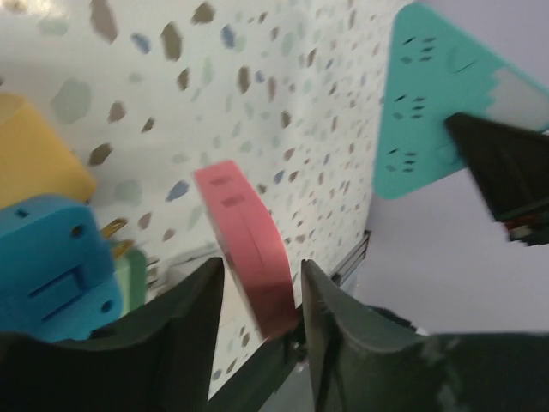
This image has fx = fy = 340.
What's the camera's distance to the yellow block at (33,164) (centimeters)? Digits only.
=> 12
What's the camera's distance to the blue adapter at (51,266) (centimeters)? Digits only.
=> 11
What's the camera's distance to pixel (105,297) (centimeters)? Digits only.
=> 14
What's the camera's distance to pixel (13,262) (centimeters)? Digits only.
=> 10
